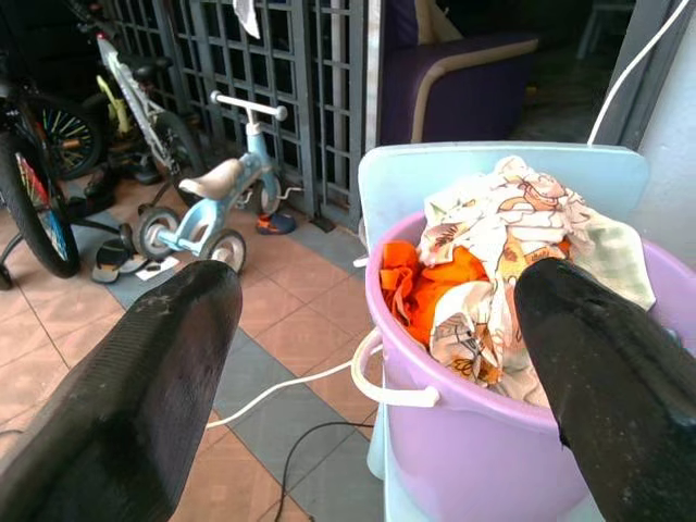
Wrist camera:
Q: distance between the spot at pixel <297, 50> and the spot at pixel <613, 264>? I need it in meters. 1.152 m or so.
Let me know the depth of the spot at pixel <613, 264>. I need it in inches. Its depth is about 19.5 in.
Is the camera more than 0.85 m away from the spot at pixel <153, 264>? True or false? true
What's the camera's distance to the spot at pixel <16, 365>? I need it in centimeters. I'd say 109.4 cm.
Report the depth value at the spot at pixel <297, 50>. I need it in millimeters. Around 1335 mm.
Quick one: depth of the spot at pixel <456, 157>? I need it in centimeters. 57.1 cm, roughly.
